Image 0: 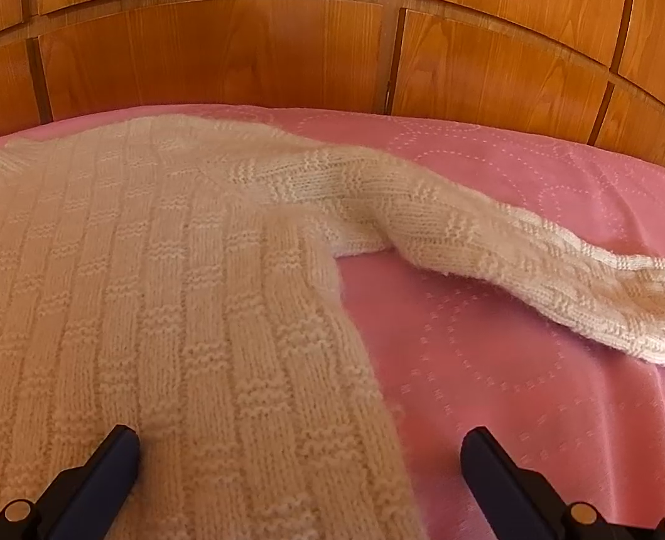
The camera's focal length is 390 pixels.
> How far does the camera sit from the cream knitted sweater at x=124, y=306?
Maybe 12.7 cm.
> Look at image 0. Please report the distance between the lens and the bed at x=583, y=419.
That's 11.5 cm.
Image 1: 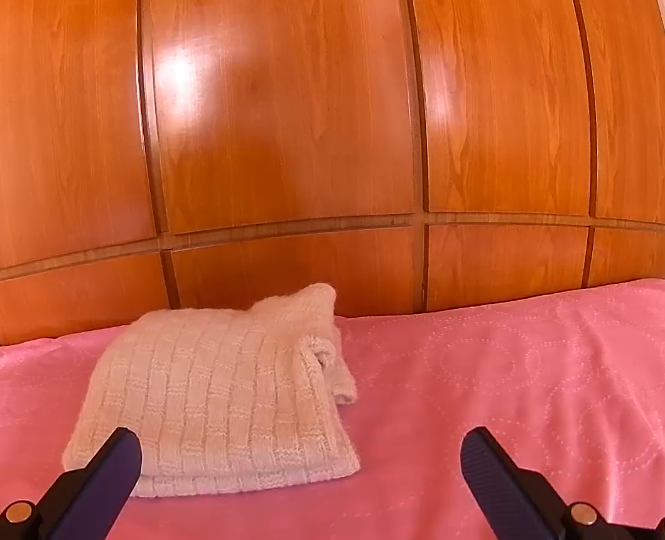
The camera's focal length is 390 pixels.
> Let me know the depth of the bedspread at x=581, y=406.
Maybe 30.4 cm.
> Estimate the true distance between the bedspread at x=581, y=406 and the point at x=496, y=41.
Estimated: 53.8 cm.
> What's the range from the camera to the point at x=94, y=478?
Roughly 7.2 cm from the viewpoint.
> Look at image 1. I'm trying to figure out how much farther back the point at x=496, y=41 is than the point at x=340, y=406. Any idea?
Around 16.7 cm, I think.
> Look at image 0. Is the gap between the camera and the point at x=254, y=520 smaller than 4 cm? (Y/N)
N
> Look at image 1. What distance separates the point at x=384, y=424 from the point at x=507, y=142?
Just about 48.6 cm.
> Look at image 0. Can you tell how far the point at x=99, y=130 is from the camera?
Somewhere near 23.5 cm.
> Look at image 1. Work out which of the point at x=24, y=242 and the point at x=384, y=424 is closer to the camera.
That would be the point at x=384, y=424.
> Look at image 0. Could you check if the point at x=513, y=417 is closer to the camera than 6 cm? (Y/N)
N
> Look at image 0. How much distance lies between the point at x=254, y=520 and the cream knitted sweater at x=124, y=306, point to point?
They're about 8.9 cm apart.
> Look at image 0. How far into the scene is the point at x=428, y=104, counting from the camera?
Its depth is about 42.7 cm.
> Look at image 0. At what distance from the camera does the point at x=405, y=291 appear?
Around 16.2 cm.
